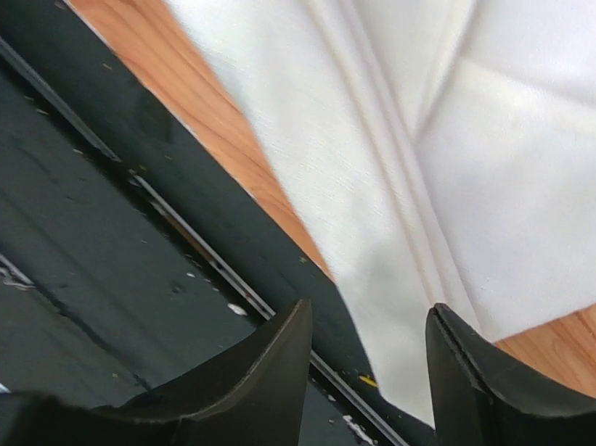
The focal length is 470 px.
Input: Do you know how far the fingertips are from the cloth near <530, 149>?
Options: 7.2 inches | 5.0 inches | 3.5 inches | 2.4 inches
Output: 3.5 inches
